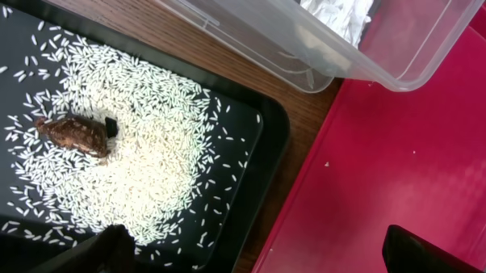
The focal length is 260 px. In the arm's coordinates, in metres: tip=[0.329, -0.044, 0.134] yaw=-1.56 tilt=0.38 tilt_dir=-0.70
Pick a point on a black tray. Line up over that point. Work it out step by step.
Black tray: pixel (26, 254)
Going straight down, the gripper lands at: (217, 156)
Offset right in the image ≈ -0.154 m
Offset up in the image ≈ -0.072 m
Image right, in the arm's axes = (cos(yaw), sin(yaw)) = (cos(-1.56), sin(-1.56)) = (0.011, -1.000)
Image up, in the arm's axes = (-sin(yaw), cos(yaw)) = (1.000, 0.011)
Move = offset right × image right + offset up × image up = -0.154 × (0.011, -1.000) + (-0.072) × (1.000, 0.011) = (-0.074, 0.153) m
Target = tip + move = (0.329, -0.044) + (-0.074, 0.153) = (0.255, 0.109) m
Distance to move = √((-0.074)² + 0.153²) = 0.170 m
Lined up to begin with (within 0.02 m)? 0.170 ≥ 0.02, so no
